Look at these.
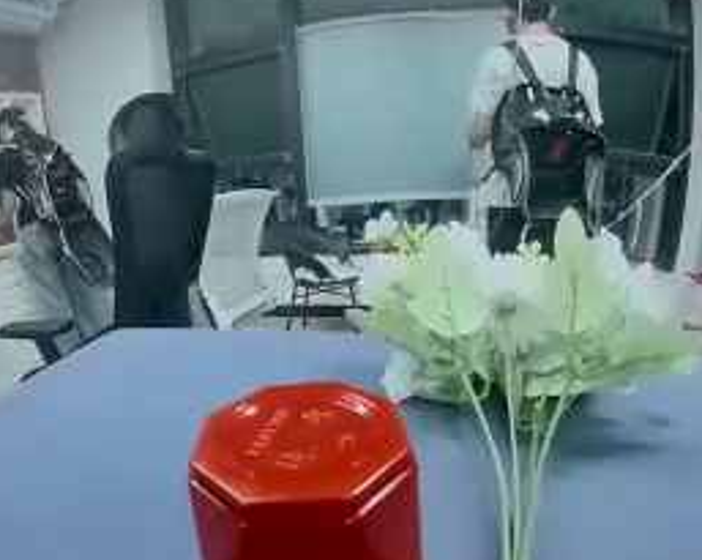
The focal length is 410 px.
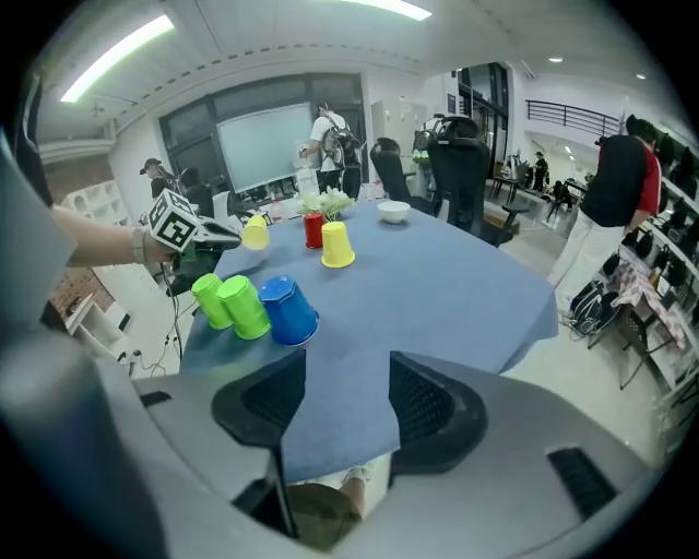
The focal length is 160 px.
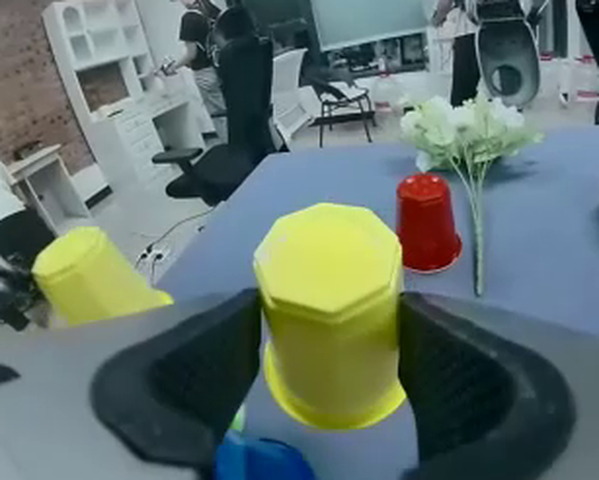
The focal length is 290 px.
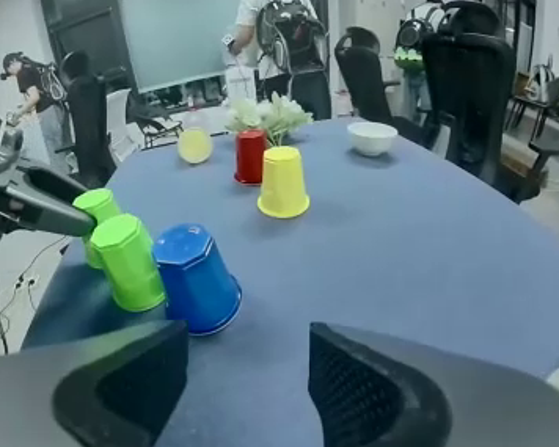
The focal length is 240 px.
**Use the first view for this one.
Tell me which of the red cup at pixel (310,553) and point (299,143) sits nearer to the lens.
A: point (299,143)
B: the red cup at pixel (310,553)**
B

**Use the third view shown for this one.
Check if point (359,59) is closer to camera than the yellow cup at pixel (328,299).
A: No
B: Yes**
A

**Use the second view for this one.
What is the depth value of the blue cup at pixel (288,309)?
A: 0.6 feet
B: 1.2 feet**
A

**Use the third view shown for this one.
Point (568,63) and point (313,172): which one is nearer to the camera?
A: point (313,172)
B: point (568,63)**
A

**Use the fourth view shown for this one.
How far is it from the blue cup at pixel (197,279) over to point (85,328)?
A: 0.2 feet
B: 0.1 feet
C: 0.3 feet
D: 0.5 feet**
D

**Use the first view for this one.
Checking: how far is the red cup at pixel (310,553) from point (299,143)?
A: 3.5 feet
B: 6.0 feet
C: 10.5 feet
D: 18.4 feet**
C

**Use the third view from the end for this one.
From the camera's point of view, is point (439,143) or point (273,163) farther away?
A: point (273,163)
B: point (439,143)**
A

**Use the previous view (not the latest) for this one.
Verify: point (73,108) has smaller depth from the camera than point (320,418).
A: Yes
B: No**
B

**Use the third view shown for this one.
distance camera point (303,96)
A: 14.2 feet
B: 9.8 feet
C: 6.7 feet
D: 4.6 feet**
C

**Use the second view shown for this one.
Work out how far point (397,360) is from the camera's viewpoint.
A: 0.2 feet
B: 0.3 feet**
B

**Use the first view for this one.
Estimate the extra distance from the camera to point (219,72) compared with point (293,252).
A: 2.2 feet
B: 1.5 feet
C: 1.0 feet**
A

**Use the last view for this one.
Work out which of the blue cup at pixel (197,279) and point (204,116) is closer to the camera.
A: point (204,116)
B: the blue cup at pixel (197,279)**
B

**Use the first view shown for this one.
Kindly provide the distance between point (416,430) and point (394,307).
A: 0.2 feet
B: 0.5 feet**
A

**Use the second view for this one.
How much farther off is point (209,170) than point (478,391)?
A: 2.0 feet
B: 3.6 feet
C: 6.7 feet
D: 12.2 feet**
C

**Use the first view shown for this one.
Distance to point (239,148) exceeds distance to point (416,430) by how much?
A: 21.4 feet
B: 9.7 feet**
B

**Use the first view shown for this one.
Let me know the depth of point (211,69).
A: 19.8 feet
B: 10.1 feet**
B

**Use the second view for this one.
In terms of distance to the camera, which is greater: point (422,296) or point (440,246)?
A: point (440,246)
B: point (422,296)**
A

